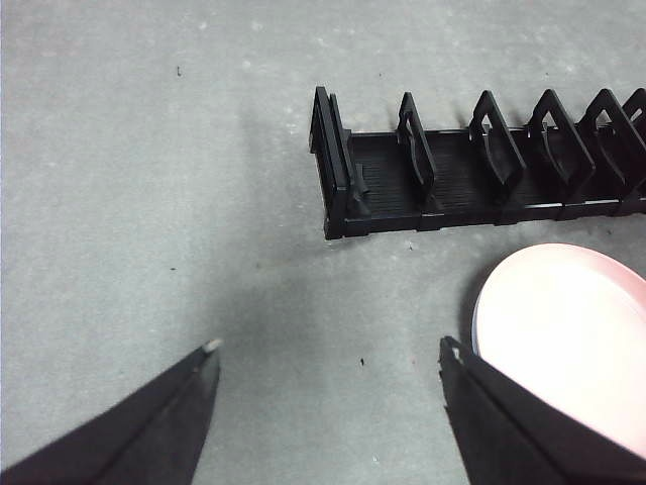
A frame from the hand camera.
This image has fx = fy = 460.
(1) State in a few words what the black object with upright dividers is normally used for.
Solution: Holding dishes upright
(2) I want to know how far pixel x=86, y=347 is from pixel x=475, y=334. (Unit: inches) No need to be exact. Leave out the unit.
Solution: 12
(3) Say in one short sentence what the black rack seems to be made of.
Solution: The black rack seems to be made of plastic.
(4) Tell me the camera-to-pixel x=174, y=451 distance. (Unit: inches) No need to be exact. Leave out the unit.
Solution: 4
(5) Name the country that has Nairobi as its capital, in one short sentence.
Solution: Nairobi is the capital of Kenya.
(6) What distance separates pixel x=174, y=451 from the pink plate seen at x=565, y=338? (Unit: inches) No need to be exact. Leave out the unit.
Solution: 15
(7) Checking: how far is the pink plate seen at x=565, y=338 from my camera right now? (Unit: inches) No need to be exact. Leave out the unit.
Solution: 16
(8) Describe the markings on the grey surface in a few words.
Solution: A few small dark specks
